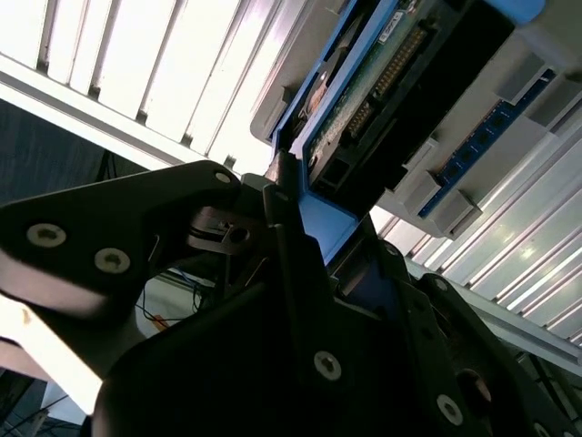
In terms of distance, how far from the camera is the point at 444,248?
0.354 meters

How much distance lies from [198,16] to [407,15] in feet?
0.648

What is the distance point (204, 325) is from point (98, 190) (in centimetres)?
4.1

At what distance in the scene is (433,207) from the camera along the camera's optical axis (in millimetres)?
291

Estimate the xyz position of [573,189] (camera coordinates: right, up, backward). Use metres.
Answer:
(0.252, 0.024, -0.317)

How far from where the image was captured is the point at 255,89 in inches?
11.05

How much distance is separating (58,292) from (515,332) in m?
0.482

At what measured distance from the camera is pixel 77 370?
62 mm

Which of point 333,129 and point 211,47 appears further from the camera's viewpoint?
point 211,47

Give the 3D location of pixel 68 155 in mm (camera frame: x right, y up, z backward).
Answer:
(-746, 206, -1202)

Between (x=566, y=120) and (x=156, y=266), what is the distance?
0.298 meters

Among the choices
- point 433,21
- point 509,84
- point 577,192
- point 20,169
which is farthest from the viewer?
point 20,169

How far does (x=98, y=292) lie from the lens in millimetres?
62

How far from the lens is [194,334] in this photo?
0.065 meters

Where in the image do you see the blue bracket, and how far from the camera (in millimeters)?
[320,221], 129 millimeters

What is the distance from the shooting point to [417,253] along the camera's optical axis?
1.176ft

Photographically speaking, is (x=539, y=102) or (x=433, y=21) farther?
(x=539, y=102)

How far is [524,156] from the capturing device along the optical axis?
296mm
